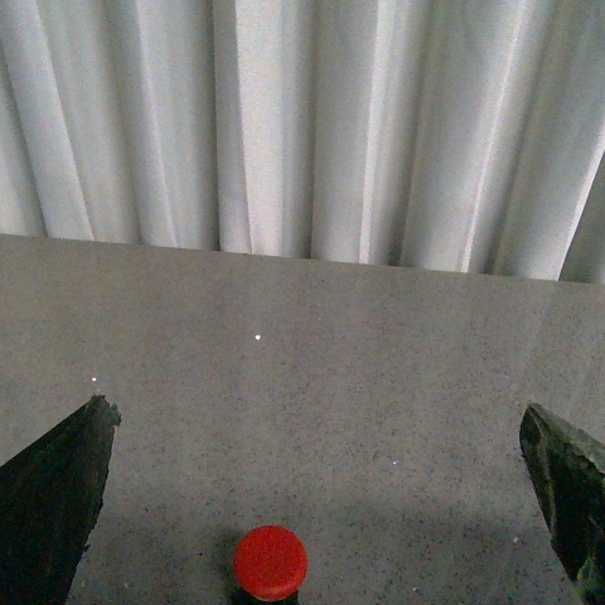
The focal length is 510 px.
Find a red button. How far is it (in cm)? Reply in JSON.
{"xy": [271, 562], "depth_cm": 25.6}
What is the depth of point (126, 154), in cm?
67.0
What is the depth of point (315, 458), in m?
0.401
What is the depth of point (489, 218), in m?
0.670
